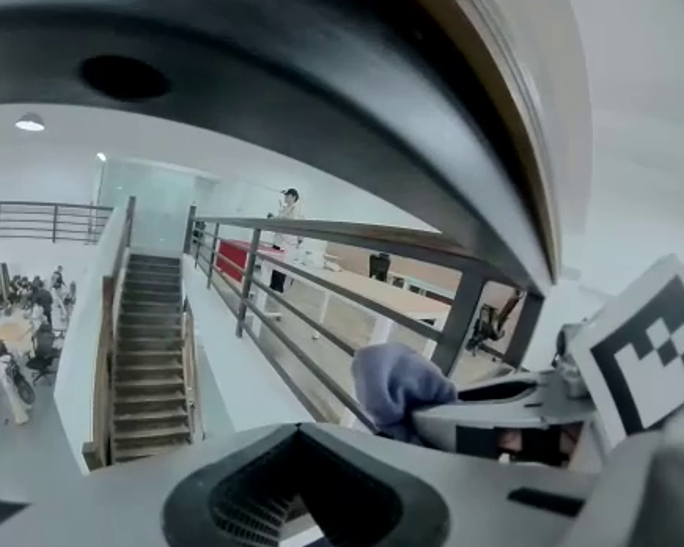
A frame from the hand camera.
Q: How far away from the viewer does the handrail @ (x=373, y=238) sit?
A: Its depth is about 79.9 centimeters.
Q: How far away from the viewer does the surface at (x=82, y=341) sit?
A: Its depth is about 164.4 centimeters.
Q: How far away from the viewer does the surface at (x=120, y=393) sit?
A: Its depth is about 241.9 centimeters.
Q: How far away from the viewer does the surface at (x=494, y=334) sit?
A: Its depth is about 360.6 centimeters.
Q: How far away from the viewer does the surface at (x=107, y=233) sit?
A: Its depth is about 276.1 centimeters.
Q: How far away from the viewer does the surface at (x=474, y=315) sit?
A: Its depth is about 54.8 centimeters.
